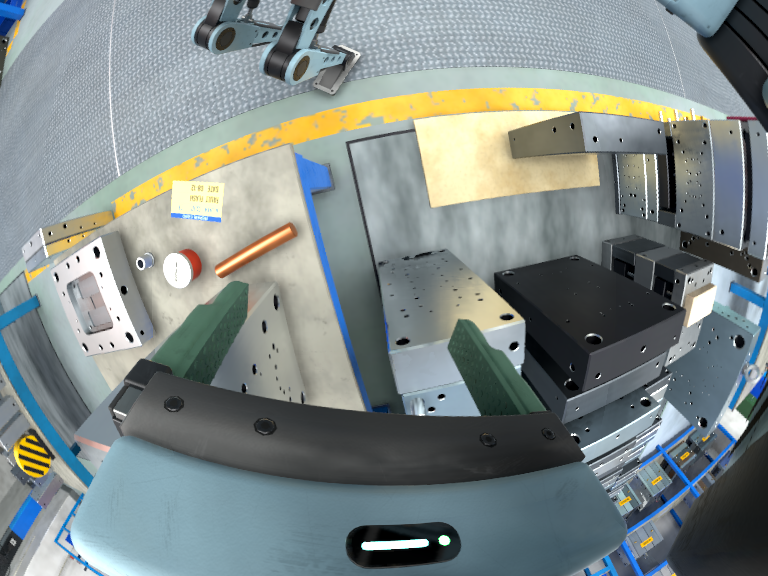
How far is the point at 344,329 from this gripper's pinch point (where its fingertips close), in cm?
55.1

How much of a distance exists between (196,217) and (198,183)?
6.8 centimetres

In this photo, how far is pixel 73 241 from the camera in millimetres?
713

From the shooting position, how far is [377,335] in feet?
4.010

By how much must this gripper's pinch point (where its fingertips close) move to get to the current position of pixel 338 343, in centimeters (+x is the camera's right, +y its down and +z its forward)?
(-7.9, 9.9, 45.1)

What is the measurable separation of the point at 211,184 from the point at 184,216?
0.301ft

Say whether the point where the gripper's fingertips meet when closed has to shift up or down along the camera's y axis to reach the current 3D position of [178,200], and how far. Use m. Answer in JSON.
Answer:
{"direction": "up", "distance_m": 0.192}

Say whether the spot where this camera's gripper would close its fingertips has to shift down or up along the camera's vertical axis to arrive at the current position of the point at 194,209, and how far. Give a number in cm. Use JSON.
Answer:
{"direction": "up", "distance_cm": 17.1}

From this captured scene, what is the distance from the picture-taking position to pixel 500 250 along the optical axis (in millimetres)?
1116

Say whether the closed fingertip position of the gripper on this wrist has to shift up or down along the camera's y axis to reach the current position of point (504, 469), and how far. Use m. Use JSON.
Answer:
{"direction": "down", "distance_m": 0.024}

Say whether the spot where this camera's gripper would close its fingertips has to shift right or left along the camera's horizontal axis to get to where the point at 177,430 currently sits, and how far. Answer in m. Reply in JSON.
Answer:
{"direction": "left", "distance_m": 0.024}

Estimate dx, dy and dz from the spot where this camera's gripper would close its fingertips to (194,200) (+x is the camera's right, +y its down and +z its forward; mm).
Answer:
(-357, -188, 331)

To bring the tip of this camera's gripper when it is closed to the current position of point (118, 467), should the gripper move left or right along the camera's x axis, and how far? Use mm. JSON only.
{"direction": "left", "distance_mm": 30}

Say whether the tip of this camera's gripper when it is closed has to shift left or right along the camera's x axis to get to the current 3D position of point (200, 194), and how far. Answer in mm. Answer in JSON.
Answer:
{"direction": "left", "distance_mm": 341}

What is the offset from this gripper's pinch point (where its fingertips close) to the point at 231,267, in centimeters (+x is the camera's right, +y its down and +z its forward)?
(-27.1, -5.4, 35.4)

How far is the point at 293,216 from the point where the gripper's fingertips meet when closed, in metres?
0.414

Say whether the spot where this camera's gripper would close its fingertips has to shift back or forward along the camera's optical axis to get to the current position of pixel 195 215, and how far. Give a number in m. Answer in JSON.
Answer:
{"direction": "forward", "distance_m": 0.341}

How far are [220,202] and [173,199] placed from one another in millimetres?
118

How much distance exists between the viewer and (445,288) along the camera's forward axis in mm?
742

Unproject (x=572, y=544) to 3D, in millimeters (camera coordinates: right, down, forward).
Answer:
(37, 50, 33)
